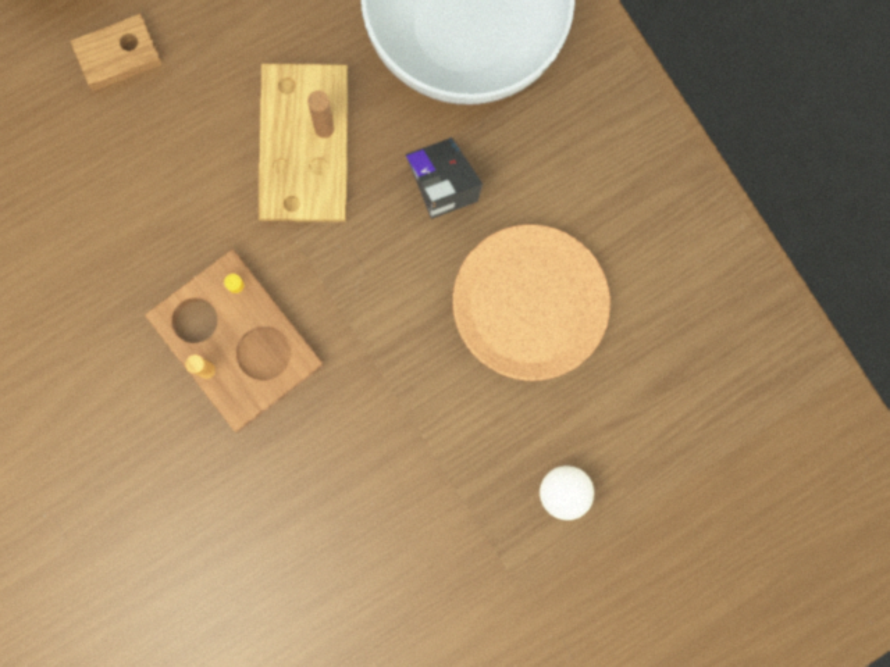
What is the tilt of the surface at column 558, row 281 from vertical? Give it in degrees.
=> 90
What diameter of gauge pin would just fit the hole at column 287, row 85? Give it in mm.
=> 15
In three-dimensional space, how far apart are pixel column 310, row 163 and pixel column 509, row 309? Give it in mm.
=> 209
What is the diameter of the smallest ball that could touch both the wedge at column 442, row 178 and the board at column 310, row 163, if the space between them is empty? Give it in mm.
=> 50
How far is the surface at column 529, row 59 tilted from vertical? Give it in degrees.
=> 49
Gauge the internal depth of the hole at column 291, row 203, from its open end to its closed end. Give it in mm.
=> 7
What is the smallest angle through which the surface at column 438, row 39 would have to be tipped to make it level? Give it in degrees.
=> 0
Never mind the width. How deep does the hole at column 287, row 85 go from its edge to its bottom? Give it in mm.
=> 5
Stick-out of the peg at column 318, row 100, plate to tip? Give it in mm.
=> 68
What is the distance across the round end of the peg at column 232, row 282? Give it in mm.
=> 13
